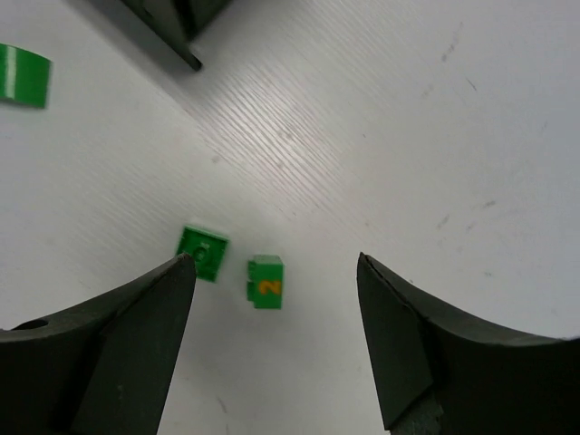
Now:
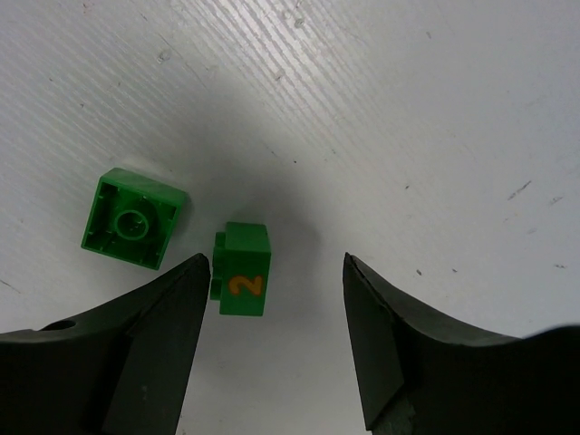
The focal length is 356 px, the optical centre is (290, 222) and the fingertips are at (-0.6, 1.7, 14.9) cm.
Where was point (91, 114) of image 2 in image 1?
[174, 194]
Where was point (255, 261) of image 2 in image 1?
[273, 271]
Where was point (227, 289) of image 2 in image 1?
[258, 290]
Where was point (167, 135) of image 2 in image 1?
[218, 204]
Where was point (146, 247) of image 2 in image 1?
[208, 268]
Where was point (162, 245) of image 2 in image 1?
[218, 266]
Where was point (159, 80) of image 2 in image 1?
[212, 173]
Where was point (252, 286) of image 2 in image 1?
[273, 288]
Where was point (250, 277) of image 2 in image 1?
[271, 281]
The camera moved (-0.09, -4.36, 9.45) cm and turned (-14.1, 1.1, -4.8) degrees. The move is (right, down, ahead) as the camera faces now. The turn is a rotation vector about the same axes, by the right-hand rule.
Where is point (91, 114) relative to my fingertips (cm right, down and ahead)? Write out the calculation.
In image 1: (174, 194)
Lens distortion: small
With the camera's turn undone = (174, 194) rotated by (14.1, -1.1, 4.8) degrees = (166, 91)
Disparity in x = 166 - 91 = 75 px
Pixels from centre = 166 - 290 = -124 px
Depth = (focal length * move right - pixels from centre * move ahead) / disparity = (356 * (-0.09) - (-124) * 9.45) / 75 = (-32.04 - (-1171.8)) / 75 = 1139.76 / 75 = 15.2 cm
Right of the camera = (x - centre x) * depth / focal length = (91 - 290) * 15.2 / 356 = -8.5 cm
Down from the camera = (y - centre y) * depth / focal length = (114 - 222) * 15.2 / 356 = -4.6 cm
Offset = (right, down, depth) - fingertips = (-8.5, -4.6, 15.2) - (-0.6, 1.7, 14.9) = (-7.9, -6.3, 0.3) cm
Would closing now pinch that exact spot? no
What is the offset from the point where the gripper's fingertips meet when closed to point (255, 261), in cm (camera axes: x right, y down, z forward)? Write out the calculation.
In image 1: (273, 271)
Lens distortion: small
With the camera's turn undone = (273, 271) rotated by (14.1, -1.1, 4.8) degrees = (266, 181)
Disparity in y = 181 - 261 = -80 px
Pixels from centre = 181 - 222 = -41 px
Depth = (focal length * move down - pixels from centre * move ahead) / disparity = (356 * (-4.36) - (-41) * 9.45) / (-80) = (-1552.16 - (-387.45)) / (-80) = -1164.71 / (-80) = 14.6 cm
Right of the camera = (x - centre x) * depth / focal length = (255 - 290) * 14.6 / 356 = -1.4 cm
Down from the camera = (y - centre y) * depth / focal length = (261 - 222) * 14.6 / 356 = 1.6 cm
Offset = (right, down, depth) - fingertips = (-1.4, 1.6, 14.6) - (-0.6, 1.7, 14.9) = (-0.8, -0.1, -0.3) cm
Would closing now pinch that exact spot? yes
